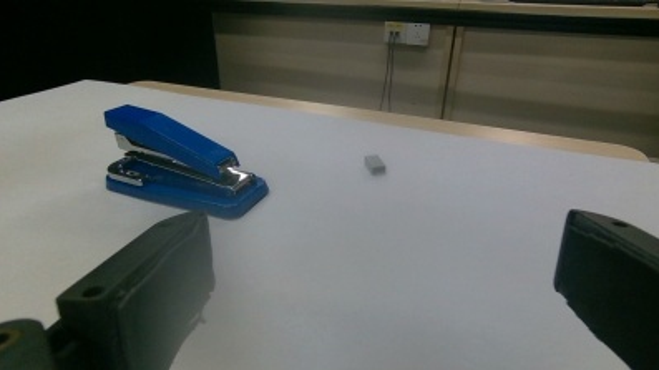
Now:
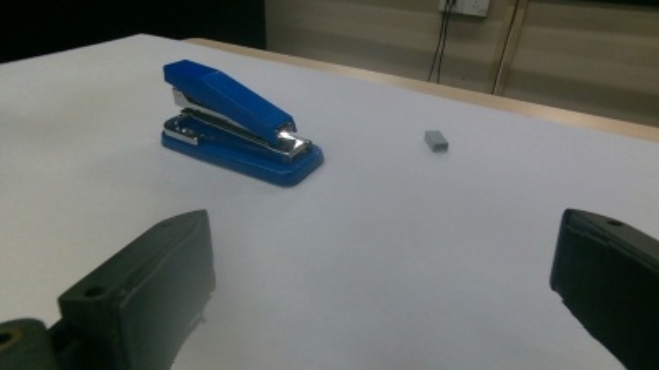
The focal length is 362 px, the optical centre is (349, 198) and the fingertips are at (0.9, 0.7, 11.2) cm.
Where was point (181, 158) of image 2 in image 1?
[126, 200]
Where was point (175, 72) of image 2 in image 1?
[116, 117]
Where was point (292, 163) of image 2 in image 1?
[237, 196]
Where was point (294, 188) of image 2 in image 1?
[240, 219]
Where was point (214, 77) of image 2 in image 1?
[156, 119]
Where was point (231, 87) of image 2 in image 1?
[173, 128]
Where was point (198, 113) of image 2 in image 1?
[142, 155]
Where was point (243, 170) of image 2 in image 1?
[188, 206]
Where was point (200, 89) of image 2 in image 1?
[142, 132]
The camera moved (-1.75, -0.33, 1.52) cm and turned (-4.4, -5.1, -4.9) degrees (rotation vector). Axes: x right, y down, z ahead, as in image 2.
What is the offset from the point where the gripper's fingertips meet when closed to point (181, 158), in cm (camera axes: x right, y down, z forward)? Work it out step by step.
In image 1: (126, 200)
Lens distortion: small, but there's too little parallax to triangulate reliably
Depth by eye ≈ 27.7 cm
Right of the camera = (x - centre x) × depth / focal length = (181 - 349) × 27.7 / 362 = -12.9 cm
Down from the camera = (y - centre y) × depth / focal length = (158 - 198) × 27.7 / 362 = -3.1 cm
Offset = (right, down, depth) - fingertips = (-12.9, -3.1, 27.7) - (0.9, 0.7, 11.2) = (-13.8, -3.8, 16.5) cm
If I closed now, would that point be between the fingertips? no
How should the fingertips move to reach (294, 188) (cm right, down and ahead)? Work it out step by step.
In image 1: (240, 219)
Lens distortion: small
Without the rotation = (240, 219) rotated by (4.4, 5.1, 4.9) degrees = (274, 183)
Disparity in x = 274 - 294 = -20 px
Pixels from centre = 274 - 349 = -75 px
Depth = (focal length × move right - pixels from centre × move ahead) / disparity = (362 × (-1.75) - (-75) × 1.52) / (-20) = (-633.5 - (-114)) / (-20) = -519.5 / (-20) = 26.0 cm
Right of the camera = (x - centre x) × depth / focal length = (294 - 349) × 26.0 / 362 = -4.0 cm
Down from the camera = (y - centre y) × depth / focal length = (188 - 198) × 26.0 / 362 = -0.7 cm
Offset = (right, down, depth) - fingertips = (-4.0, -0.7, 26.0) - (0.9, 0.7, 11.2) = (-4.9, -1.4, 14.8) cm
If I closed now, would that point be between the fingertips? no
